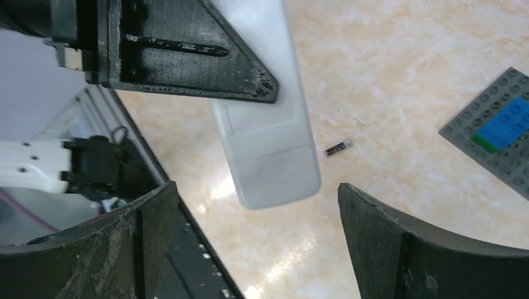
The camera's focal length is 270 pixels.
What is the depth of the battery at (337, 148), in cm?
39.6
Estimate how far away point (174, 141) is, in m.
0.517
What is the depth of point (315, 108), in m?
0.444
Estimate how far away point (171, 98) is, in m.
0.551
